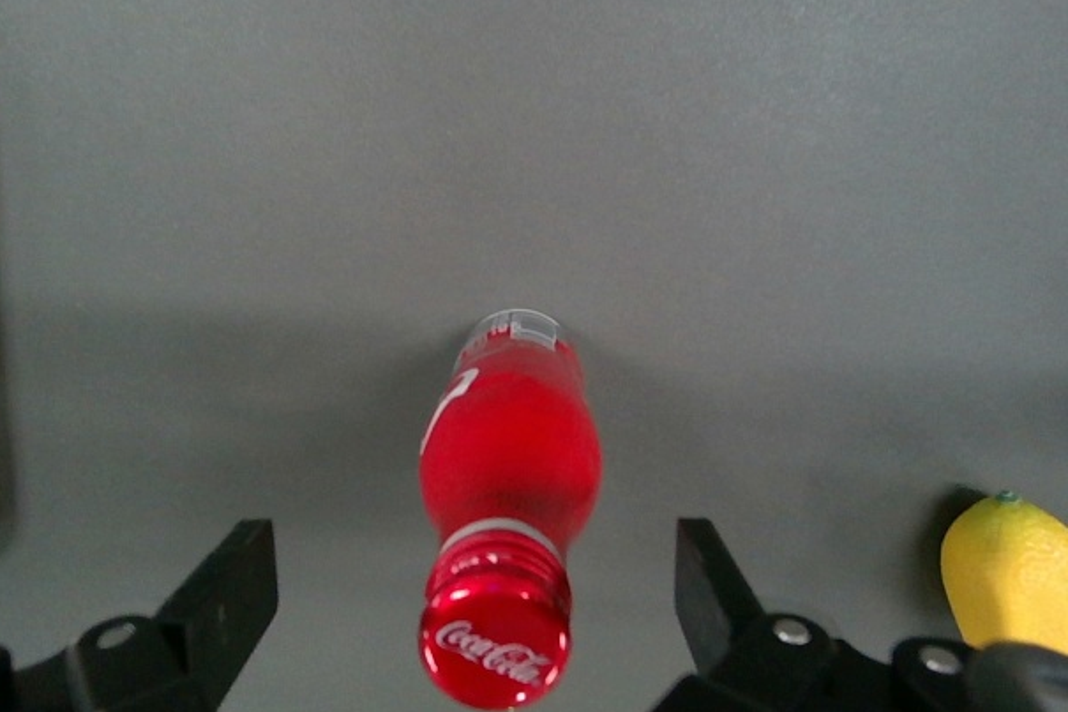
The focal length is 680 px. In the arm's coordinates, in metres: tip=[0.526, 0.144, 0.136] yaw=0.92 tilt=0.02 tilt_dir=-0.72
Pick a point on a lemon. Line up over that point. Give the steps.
Lemon: pixel (1010, 573)
Where the gripper would land: (468, 531)
Offset right in the picture: about 0.200 m
Offset up in the picture: about -0.073 m
Picture right, in the arm's axes = (cos(yaw), sin(yaw)) = (cos(0.92), sin(0.92)) = (0.606, 0.796)
Picture up, in the arm's axes = (-sin(yaw), cos(yaw)) = (-0.796, 0.606)
Move = offset right * picture right + offset up * picture up = 0.200 * (0.606, 0.796) + (-0.073) * (-0.796, 0.606) = (0.179, 0.115) m
Target = tip + move = (0.526, 0.144) + (0.179, 0.115) = (0.705, 0.259) m
Length of the move = sqrt(0.179^2 + 0.115^2) = 0.213 m
Lined up already (within 0.02 m)? 0.213 >= 0.02, so no
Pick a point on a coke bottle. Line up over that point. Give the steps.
Coke bottle: pixel (507, 474)
Where the gripper would land: (468, 531)
Offset right in the picture: about 0.009 m
Offset up in the picture: about 0.013 m
Picture right, in the arm's axes = (cos(yaw), sin(yaw)) = (cos(0.92), sin(0.92)) = (0.606, 0.796)
Picture up, in the arm's axes = (-sin(yaw), cos(yaw)) = (-0.796, 0.606)
Move = offset right * picture right + offset up * picture up = 0.009 * (0.606, 0.796) + 0.013 * (-0.796, 0.606) = (-0.005, 0.015) m
Target = tip + move = (0.526, 0.144) + (-0.005, 0.015) = (0.521, 0.159) m
Length of the move = sqrt((-0.005)^2 + 0.015^2) = 0.016 m
Lined up already (within 0.02 m)? 0.016 < 0.02, so yes
